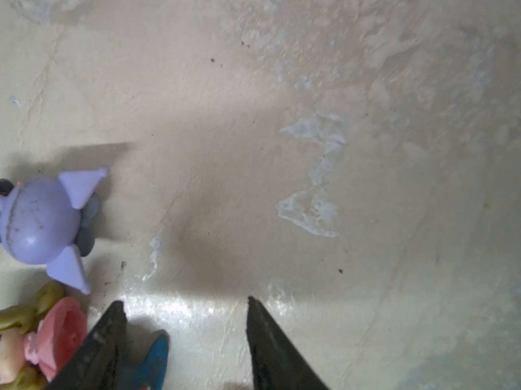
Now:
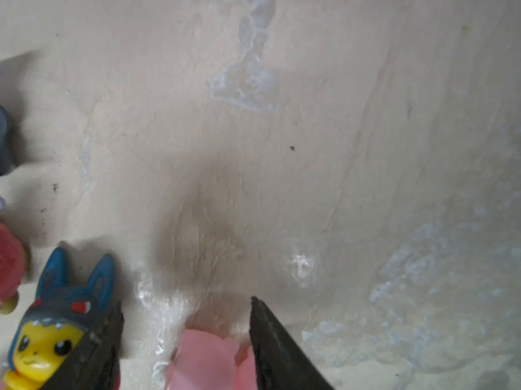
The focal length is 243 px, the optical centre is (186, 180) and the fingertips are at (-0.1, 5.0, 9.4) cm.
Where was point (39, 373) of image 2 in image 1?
out of view
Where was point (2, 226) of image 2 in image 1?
[75, 302]
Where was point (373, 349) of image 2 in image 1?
out of view
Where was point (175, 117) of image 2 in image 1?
[244, 225]
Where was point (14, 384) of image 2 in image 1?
out of view
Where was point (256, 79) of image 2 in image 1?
[319, 209]
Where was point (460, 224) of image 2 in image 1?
[466, 358]
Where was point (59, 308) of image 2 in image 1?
out of view
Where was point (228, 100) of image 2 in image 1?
[293, 220]
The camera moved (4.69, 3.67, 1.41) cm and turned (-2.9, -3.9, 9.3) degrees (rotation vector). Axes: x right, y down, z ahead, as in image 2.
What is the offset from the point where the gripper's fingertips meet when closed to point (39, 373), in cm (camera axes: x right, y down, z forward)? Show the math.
Same point in image 1: out of view, so can't triangulate
Depth by eye ≈ 9.1 cm
Right of the camera ≈ -5.5 cm
Down from the camera ≈ 6.8 cm
From the fingertips = (right, down, depth) - fingertips = (-5.5, 6.8, 9.1) - (-0.1, 5.0, 9.4) = (-5.4, 1.8, -0.3) cm
Between the fingers? no
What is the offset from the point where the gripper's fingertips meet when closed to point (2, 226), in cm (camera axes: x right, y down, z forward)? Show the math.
Same point in image 1: (75, 302)
Lens distortion: small
Without the rotation = (75, 302) rotated by (2.9, 3.9, -9.3) degrees = (116, 298)
Parallax in x = 116 - 2 = 114 px
Pixels from centre = 116 - 186 = -70 px
Depth = (focal length * move right - pixels from centre * move ahead) / parallax = (243 * 4.69 - (-70) * 1.41) / 114 = (1139.67 - (-98.7)) / 114 = 1238.37 / 114 = 10.9 cm
Right of the camera = (x - centre x) * depth / focal length = (2 - 186) * 10.9 / 243 = -8.3 cm
Down from the camera = (y - centre y) * depth / focal length = (226 - 180) * 10.9 / 243 = 2.1 cm
From the fingertips = (right, down, depth) - fingertips = (-8.3, 2.1, 10.9) - (-0.1, 5.0, 9.4) = (-8.2, -2.9, 1.5) cm
Between the fingers? no
